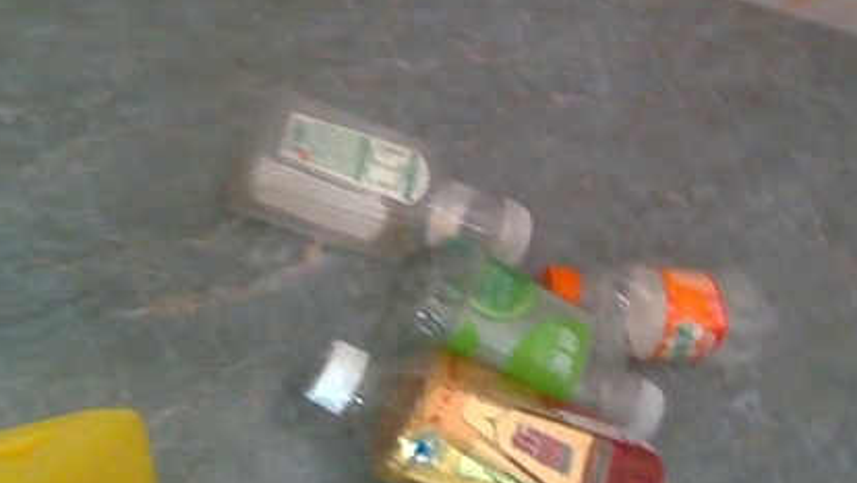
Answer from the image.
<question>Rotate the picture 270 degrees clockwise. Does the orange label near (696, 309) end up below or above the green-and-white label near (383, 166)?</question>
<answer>above</answer>
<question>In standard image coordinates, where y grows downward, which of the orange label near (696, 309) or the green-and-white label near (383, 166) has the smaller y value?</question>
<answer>the green-and-white label</answer>
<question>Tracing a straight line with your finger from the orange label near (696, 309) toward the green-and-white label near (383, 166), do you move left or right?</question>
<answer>left</answer>
